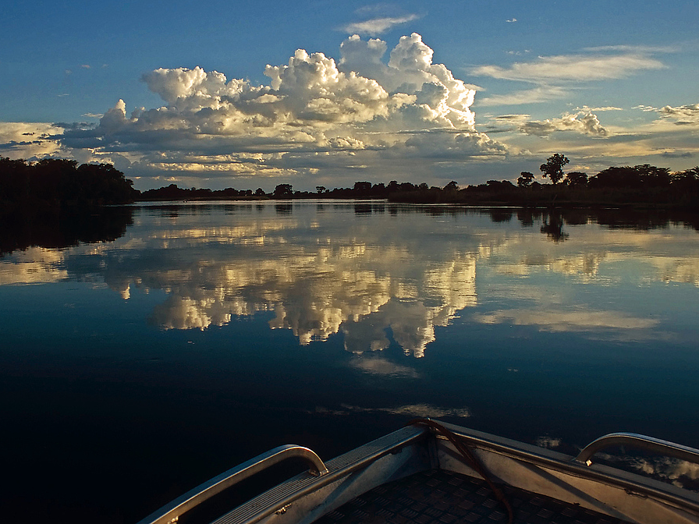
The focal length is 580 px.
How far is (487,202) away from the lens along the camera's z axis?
74.2m

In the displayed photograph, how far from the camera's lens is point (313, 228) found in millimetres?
28436

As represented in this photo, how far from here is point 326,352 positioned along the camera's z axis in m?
6.91

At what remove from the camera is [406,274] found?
12774 millimetres

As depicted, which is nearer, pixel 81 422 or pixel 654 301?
pixel 81 422

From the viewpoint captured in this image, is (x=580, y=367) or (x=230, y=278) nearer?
(x=580, y=367)

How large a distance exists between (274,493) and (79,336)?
5.79 meters

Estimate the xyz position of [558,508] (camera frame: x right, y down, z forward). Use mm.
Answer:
(1117, 1322, 3153)

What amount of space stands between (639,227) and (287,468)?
28.0 metres

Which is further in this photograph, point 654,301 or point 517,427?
point 654,301

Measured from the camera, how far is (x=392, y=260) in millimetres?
15288

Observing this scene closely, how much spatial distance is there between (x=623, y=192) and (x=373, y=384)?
2474 inches

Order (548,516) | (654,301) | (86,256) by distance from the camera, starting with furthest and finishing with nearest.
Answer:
(86,256) → (654,301) → (548,516)

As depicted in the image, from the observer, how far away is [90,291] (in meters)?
11.0

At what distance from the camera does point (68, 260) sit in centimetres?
1591

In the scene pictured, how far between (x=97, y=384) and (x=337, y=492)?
373 centimetres

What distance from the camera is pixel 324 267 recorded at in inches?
544

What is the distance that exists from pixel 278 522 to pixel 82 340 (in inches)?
222

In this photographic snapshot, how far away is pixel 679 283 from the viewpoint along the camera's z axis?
38.4ft

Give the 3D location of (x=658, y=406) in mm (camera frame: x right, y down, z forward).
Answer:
(2754, 1292, 5279)

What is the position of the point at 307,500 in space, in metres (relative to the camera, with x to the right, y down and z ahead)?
(-0.21, 1.21, 2.97)

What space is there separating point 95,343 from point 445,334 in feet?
14.7

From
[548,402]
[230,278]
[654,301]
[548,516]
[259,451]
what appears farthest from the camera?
[230,278]
